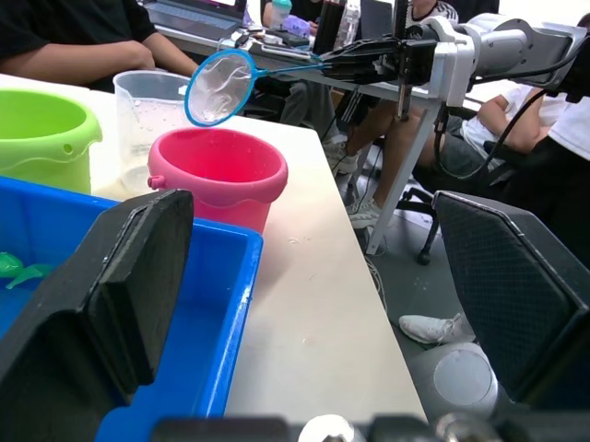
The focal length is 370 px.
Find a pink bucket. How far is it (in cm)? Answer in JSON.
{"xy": [234, 174], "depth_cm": 35.8}
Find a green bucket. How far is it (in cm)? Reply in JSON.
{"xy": [35, 142], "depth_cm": 25.8}
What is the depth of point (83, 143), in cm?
28.6
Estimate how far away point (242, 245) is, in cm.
23.8
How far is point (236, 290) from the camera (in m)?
0.205
